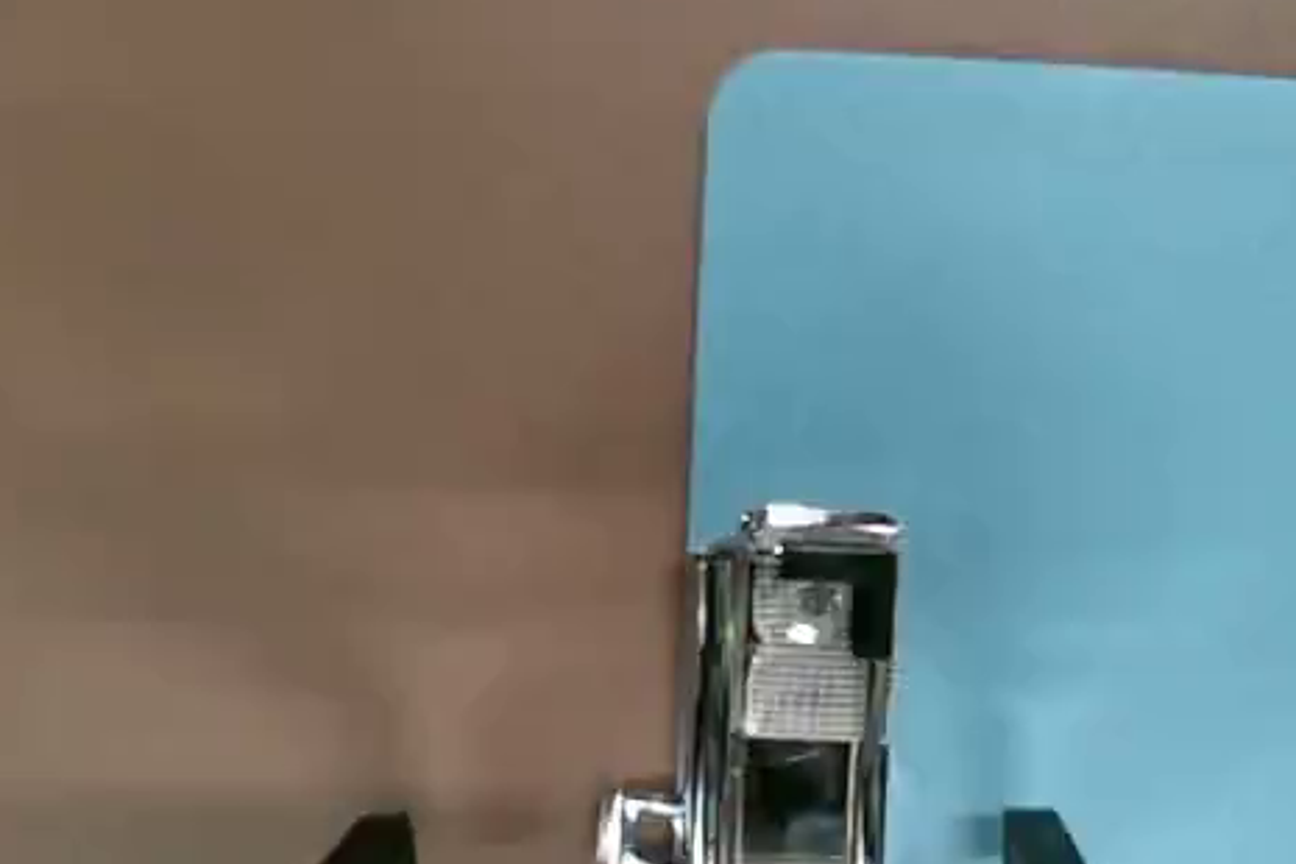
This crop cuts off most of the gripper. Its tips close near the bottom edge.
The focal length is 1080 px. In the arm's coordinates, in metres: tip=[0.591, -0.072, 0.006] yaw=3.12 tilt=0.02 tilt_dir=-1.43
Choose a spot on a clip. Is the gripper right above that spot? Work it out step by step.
Clip: pixel (798, 790)
Where the gripper would land: (719, 825)
Error right in the picture: about 0.011 m
Error up in the picture: about 0.009 m
Picture right, in the arm's axes = (cos(yaw), sin(yaw)) = (cos(3.12), sin(3.12)) = (-1.000, 0.022)
Picture up, in the arm's axes = (-sin(yaw), cos(yaw)) = (-0.022, -1.000)
Move = error right * picture right + error up * picture up = 0.011 * (-1.000, 0.022) + 0.009 * (-0.022, -1.000) = (-0.011, -0.009) m
Goal = tip + move = (0.591, -0.072) + (-0.011, -0.009) = (0.580, -0.081) m
Length of the move = sqrt((-0.011)^2 + (-0.009)^2) = 0.014 m
Lined up (within 0.02 m)? 0.014 < 0.02, so yes
